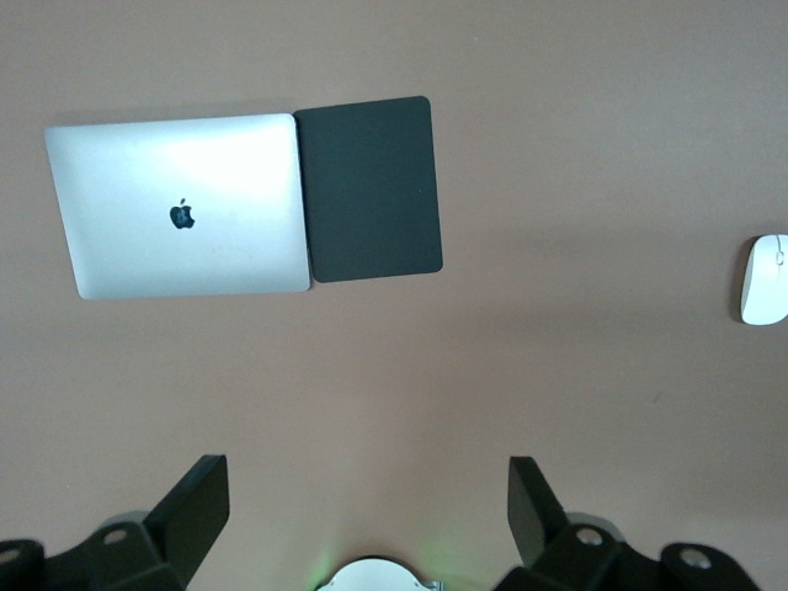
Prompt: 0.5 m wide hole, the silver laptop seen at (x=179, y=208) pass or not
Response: Yes

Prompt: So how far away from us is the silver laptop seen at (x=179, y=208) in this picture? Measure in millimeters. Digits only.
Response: 577

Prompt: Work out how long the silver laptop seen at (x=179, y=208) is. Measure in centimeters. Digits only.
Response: 30

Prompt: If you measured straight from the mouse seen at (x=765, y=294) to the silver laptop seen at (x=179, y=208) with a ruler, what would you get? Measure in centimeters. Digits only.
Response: 72

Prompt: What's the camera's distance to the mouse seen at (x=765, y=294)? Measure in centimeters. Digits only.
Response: 58

